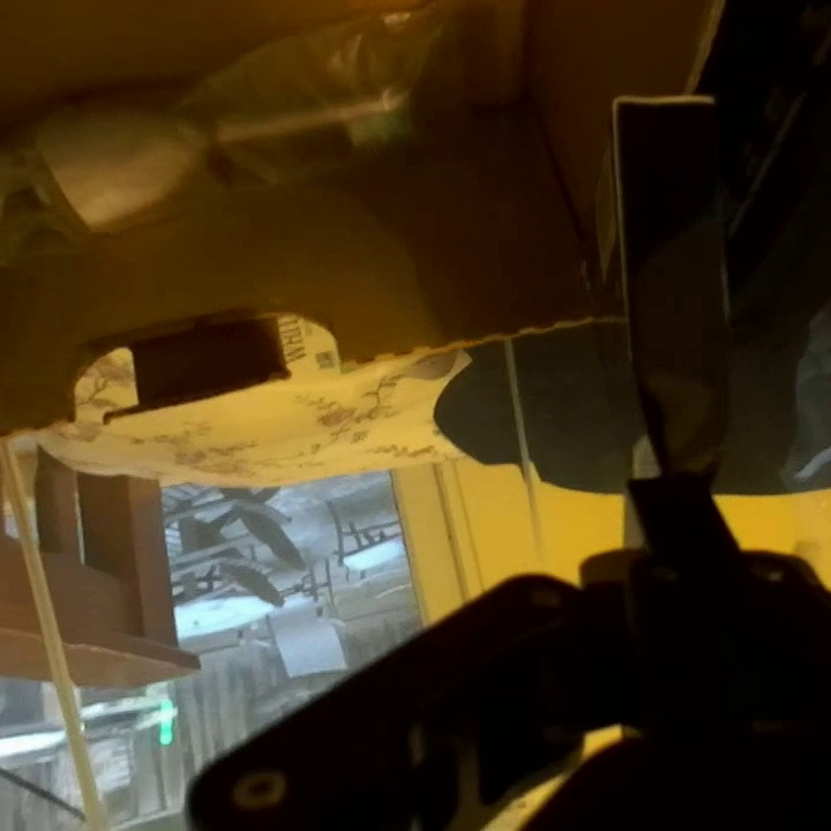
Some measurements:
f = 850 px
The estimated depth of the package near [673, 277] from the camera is 16.5 centimeters.
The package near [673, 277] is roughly 2.0 centimeters across.
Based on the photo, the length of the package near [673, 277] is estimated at 7.3 centimeters.
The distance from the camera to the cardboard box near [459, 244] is 30.9 centimeters.
